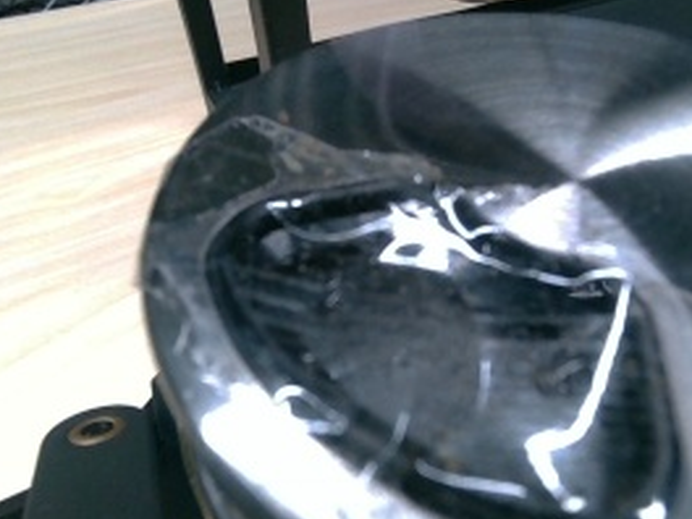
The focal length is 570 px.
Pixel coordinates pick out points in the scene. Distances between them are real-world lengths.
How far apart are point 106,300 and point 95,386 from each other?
0.027 meters

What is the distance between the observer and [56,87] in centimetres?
23.9

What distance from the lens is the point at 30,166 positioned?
0.202 meters

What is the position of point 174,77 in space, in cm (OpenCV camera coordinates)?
(-6.9, -7.4, 24.2)

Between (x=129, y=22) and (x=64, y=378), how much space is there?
0.196m

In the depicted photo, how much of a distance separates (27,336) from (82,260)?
2.6cm

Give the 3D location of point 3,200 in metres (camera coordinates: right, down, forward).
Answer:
(-0.105, -0.018, 0.190)

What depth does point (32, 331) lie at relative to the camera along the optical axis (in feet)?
0.505

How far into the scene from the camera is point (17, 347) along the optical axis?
151 millimetres

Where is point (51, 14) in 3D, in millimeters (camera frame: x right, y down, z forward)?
(-137, -115, 287)

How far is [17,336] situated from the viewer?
0.503 feet

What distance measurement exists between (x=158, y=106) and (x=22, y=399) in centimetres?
12.6

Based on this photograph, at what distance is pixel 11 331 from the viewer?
154 mm

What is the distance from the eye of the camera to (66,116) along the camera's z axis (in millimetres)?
223

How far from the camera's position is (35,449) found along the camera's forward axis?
0.133 metres

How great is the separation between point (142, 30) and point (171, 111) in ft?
0.243

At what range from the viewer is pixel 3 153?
0.682ft
